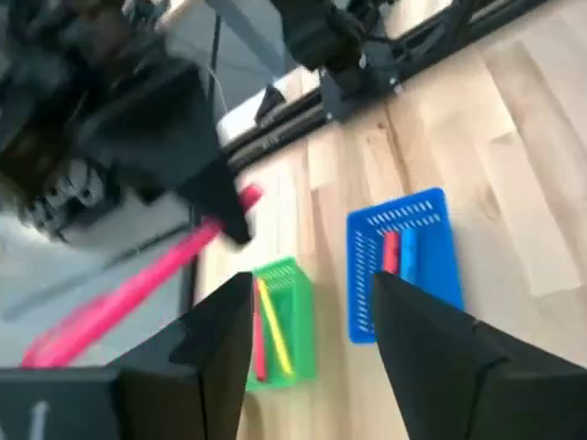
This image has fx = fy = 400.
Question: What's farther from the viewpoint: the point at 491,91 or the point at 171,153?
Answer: the point at 491,91

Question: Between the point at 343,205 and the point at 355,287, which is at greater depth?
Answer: the point at 343,205

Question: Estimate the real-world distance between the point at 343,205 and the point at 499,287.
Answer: 232 mm

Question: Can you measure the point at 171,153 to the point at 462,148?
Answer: 415 mm

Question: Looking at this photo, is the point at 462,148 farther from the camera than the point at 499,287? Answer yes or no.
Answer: yes

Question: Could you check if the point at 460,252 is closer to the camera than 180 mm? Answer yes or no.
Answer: no

